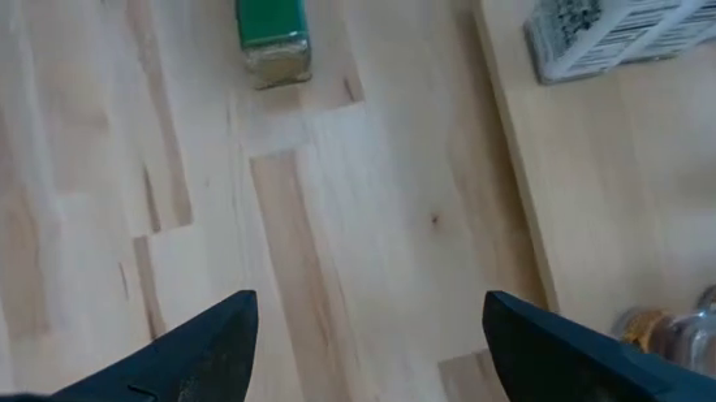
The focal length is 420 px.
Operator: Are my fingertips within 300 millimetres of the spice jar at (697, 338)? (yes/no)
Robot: yes
